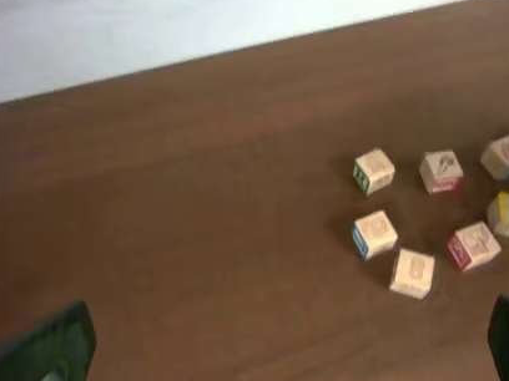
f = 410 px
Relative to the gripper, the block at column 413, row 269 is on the right.
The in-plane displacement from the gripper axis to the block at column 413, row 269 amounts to 104mm right and 156mm down.
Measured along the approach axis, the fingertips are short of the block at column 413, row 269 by 212mm.
